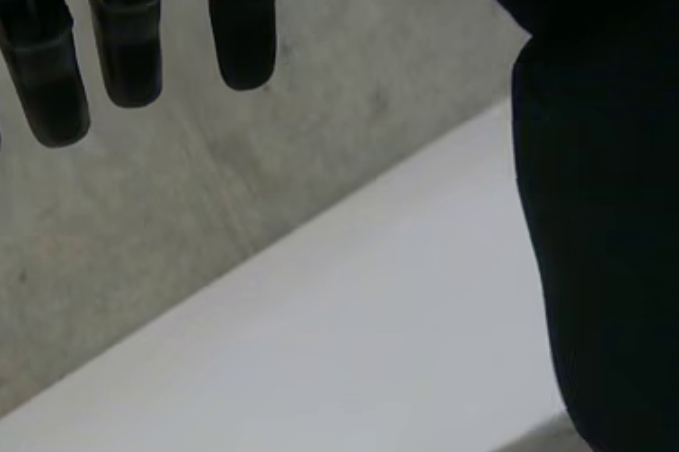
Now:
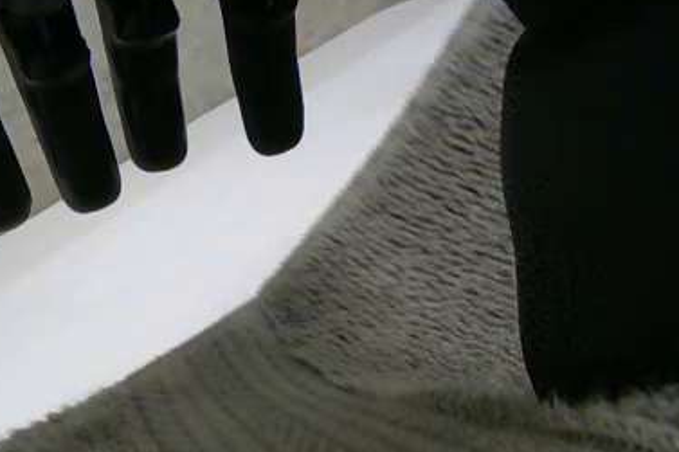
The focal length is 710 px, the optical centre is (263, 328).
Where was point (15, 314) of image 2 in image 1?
[307, 310]
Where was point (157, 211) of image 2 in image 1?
[417, 228]
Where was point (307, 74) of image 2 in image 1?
hidden
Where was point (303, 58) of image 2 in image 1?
hidden
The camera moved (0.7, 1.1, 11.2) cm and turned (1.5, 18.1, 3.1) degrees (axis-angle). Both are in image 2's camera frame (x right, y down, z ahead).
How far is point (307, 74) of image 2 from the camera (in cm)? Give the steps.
In image 1: hidden, so can't triangulate
Depth ≈ 75.2 cm
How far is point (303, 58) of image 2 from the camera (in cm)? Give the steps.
In image 1: hidden, so can't triangulate
Depth ≈ 83.3 cm
